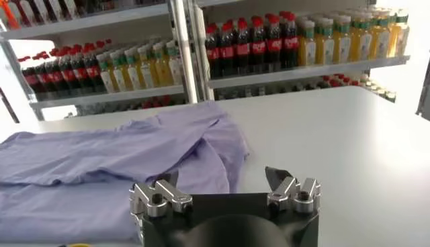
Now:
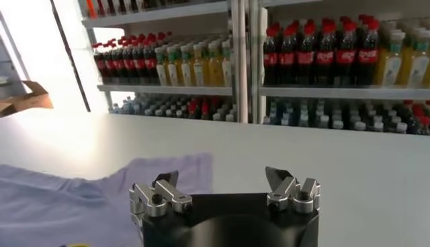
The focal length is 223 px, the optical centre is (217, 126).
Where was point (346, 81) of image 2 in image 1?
[278, 66]
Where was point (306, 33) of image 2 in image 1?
[240, 28]
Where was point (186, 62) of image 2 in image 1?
[132, 66]
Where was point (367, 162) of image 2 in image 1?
[305, 109]
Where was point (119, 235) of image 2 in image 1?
[118, 196]
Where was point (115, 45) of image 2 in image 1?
[48, 56]
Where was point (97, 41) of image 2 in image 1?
[20, 56]
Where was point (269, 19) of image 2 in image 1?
[205, 20]
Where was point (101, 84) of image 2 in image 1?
[34, 101]
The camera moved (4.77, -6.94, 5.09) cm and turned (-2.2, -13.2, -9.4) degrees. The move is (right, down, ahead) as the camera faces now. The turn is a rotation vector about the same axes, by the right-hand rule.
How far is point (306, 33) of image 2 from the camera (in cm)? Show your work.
In image 1: (240, 28)
Lens distortion: small
With the camera's turn undone = (240, 28) rotated by (2.2, 13.2, 9.4) degrees = (313, 21)
Shift in y = 21 - 33 = -12 px
Pixels from centre = 21 - 126 = -105 px
Depth = (focal length × move down - pixels from centre × move ahead) / shift = (223 × (-6.94) - (-105) × 5.09) / (-12) = (-1547.62 - (-534.45)) / (-12) = -1013.17 / (-12) = 84.4 cm
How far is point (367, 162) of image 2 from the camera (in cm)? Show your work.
In image 1: (305, 109)
Lens distortion: small
With the camera's turn undone = (305, 109) rotated by (2.2, 13.2, 9.4) degrees = (374, 119)
Shift in y = 119 - 162 = -43 px
Pixels from centre = 119 - 126 = -7 px
Depth = (focal length × move down - pixels from centre × move ahead) / shift = (223 × (-6.94) - (-7) × 5.09) / (-43) = (-1547.62 - (-35.63)) / (-43) = -1511.99 / (-43) = 35.2 cm
